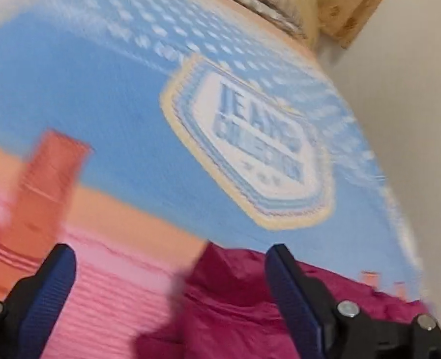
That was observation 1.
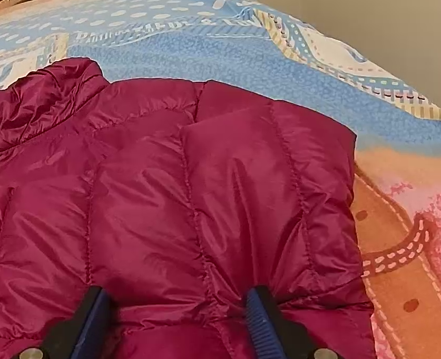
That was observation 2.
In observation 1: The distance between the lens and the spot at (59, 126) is 26.9 centimetres.
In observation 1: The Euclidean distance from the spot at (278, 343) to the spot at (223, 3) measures 109.8 centimetres.
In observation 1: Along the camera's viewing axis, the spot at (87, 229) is 22.6 centimetres out.
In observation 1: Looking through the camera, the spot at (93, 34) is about 40.5 centimetres away.
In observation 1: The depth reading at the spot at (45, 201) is 21.7 centimetres.
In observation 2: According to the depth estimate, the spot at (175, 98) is 20.1 centimetres from the camera.
